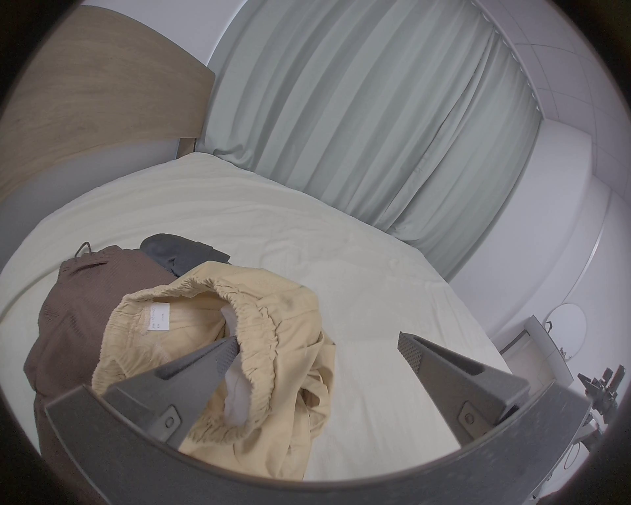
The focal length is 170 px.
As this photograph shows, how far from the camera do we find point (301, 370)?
0.380 ft

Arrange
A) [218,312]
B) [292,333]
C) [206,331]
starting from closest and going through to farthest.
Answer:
[292,333] < [206,331] < [218,312]

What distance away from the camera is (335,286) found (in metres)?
0.425

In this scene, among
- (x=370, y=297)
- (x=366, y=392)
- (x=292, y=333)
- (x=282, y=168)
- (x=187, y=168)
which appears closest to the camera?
(x=292, y=333)

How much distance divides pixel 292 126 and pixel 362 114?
427 mm

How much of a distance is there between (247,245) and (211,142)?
823mm

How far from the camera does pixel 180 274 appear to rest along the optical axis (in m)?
0.189

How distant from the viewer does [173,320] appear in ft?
0.459

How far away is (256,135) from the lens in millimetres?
847

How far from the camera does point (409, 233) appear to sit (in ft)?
4.419

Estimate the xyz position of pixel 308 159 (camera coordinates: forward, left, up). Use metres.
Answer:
(0.972, 0.048, 0.579)

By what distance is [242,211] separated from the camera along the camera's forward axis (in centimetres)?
50.1

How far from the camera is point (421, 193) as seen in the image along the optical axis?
3.903 ft

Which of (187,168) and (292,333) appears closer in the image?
(292,333)

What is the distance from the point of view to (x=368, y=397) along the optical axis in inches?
8.76

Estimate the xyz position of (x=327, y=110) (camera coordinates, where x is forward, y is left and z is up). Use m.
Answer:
(0.795, -0.064, 0.815)

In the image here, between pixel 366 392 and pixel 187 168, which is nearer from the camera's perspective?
pixel 366 392

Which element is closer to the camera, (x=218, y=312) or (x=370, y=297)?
(x=218, y=312)

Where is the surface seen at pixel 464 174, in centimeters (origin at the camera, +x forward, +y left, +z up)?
(107.3, -125.5, 66.8)

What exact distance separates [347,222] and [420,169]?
0.702 metres

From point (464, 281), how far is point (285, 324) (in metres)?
2.322

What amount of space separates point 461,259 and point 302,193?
1.910 m

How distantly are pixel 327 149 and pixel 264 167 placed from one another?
0.409 meters
